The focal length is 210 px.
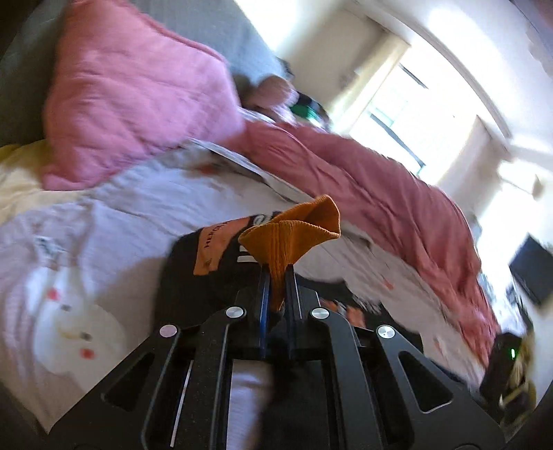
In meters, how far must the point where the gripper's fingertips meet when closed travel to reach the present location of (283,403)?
0.152

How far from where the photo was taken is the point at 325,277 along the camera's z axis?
0.426 m

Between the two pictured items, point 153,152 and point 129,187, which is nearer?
point 129,187

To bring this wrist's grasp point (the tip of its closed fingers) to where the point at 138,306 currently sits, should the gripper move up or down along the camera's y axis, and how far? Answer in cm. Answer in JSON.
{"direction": "down", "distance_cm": 5.2}

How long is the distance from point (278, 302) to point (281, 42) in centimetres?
321.2

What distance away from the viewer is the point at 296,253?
0.403ft

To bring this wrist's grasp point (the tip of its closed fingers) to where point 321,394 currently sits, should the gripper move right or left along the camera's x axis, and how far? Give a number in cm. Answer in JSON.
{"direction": "right", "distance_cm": 5.3}

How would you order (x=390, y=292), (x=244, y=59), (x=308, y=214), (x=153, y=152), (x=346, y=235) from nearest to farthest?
(x=308, y=214) → (x=153, y=152) → (x=390, y=292) → (x=346, y=235) → (x=244, y=59)

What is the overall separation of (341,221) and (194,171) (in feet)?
1.574

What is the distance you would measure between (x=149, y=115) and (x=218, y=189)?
22.4 centimetres

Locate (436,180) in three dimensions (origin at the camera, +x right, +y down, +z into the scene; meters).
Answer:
(2.546, -0.654, 2.628)

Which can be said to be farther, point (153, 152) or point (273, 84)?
point (273, 84)

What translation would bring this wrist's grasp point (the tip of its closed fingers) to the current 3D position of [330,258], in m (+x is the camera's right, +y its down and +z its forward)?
(0.130, 0.054, 0.362)

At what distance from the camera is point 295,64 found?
7.510 ft

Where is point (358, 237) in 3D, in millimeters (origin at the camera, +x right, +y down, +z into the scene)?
(269, 52, 661)

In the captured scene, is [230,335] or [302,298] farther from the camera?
[302,298]

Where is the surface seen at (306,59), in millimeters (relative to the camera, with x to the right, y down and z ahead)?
(405, -2171, 2243)

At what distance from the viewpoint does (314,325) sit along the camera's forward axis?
7.4 cm

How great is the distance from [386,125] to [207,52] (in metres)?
3.412

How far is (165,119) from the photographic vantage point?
393mm

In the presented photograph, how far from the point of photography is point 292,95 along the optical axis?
105.7 cm

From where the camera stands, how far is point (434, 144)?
2.813m

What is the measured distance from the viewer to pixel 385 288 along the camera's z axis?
0.524 metres

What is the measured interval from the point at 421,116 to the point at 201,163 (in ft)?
12.655

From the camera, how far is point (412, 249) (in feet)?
2.374

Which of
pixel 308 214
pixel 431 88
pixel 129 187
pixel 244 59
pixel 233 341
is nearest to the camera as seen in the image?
pixel 233 341

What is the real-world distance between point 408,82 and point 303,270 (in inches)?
149.17
